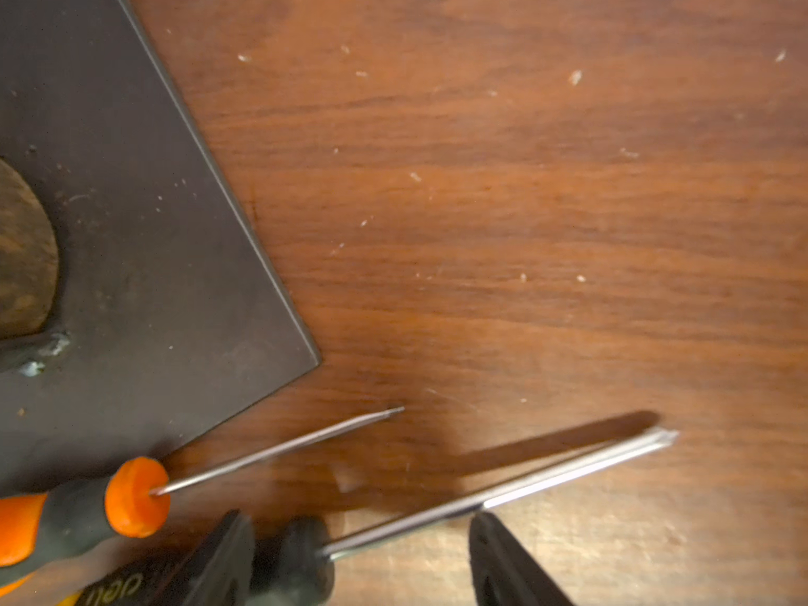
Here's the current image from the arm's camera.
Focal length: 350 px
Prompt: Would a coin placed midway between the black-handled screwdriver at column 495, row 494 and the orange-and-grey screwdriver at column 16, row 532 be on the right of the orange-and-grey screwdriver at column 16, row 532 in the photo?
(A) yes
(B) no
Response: A

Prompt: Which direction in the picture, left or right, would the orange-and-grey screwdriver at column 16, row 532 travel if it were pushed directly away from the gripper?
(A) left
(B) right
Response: A

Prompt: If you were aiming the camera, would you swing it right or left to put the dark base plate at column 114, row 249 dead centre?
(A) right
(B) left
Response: B

